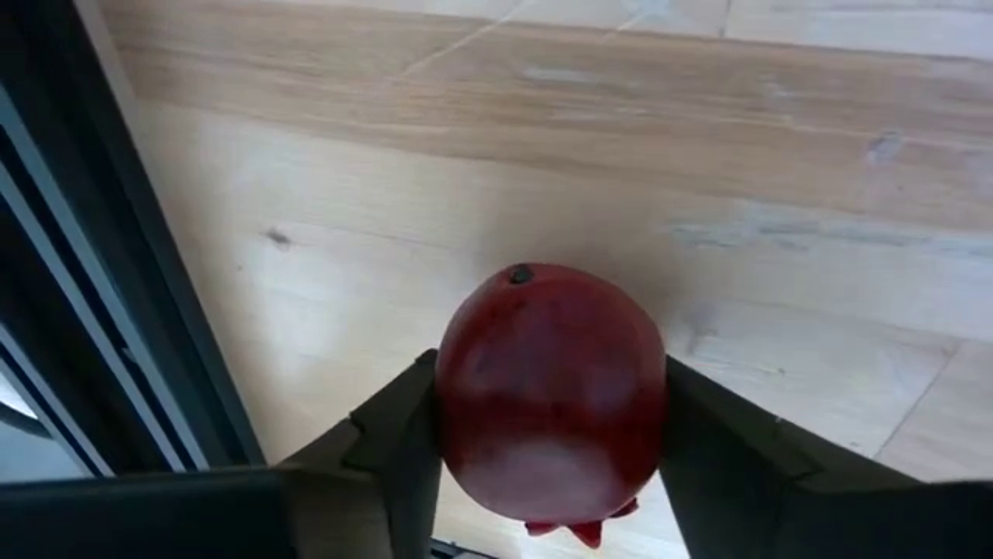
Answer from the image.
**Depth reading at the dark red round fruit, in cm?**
8.4 cm.

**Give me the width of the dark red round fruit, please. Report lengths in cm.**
4.0 cm.

